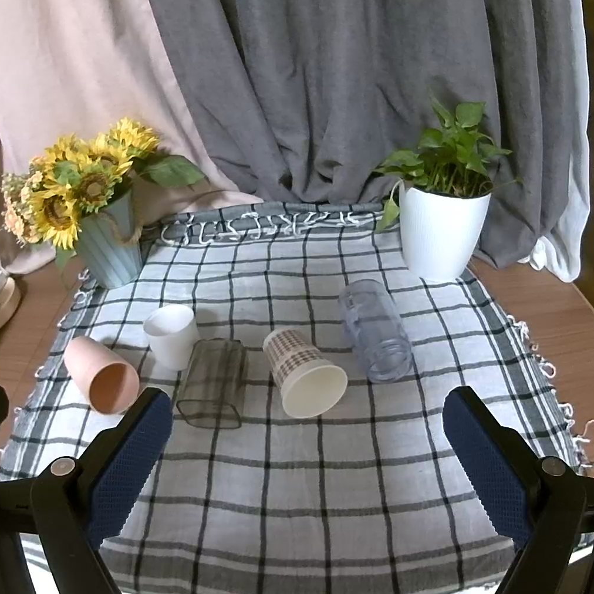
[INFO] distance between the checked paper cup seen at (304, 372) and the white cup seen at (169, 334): 6.5 inches
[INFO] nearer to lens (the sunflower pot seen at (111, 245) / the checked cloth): The checked cloth
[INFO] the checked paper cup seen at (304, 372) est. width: 2.4 inches
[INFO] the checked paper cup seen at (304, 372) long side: 4.0 inches
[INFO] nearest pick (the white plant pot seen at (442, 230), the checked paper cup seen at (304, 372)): The checked paper cup
